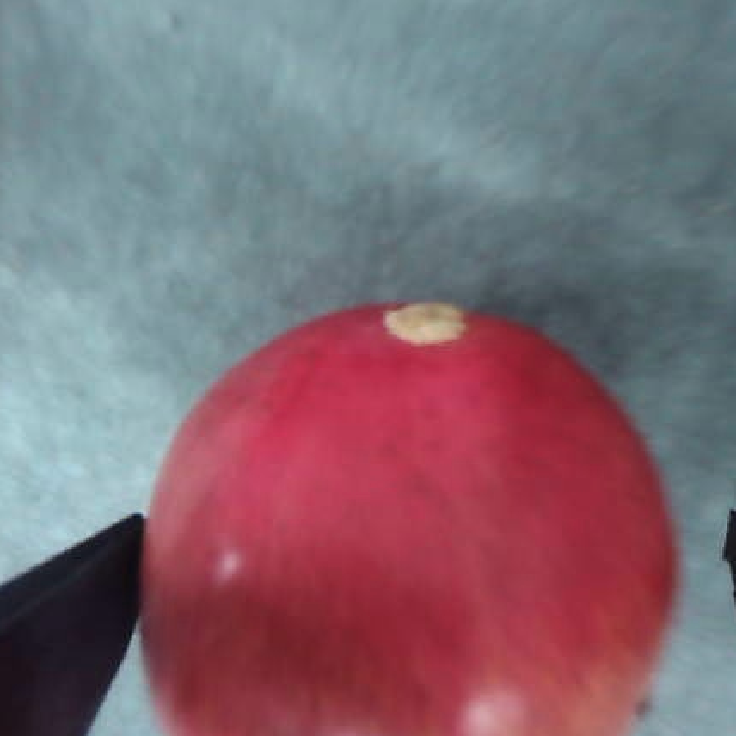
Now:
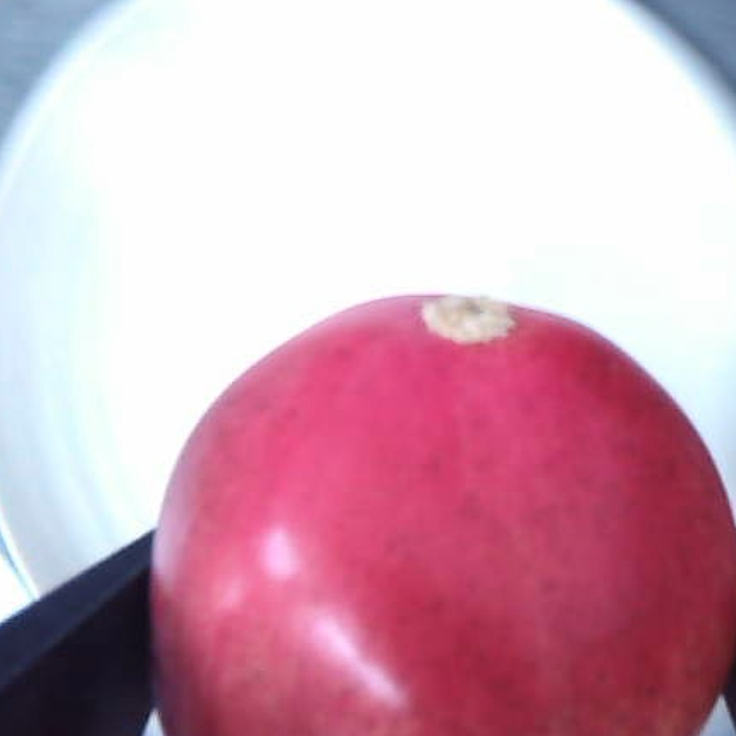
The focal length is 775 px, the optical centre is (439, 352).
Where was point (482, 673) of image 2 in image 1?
moved
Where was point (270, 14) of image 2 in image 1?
out of view
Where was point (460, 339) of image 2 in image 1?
moved
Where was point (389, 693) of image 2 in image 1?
moved
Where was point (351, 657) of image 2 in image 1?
moved
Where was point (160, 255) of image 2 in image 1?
out of view
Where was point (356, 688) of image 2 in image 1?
moved
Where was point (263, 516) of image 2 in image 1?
moved
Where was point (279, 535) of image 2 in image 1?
moved
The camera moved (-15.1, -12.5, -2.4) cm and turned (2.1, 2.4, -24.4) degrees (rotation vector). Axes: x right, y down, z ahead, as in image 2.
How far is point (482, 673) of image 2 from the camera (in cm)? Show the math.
Match in image 1: it moved, so can't triangulate
Depth: about 7.0 cm
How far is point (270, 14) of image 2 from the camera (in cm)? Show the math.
Match in image 1: out of view, so can't triangulate
Depth: about 19.4 cm
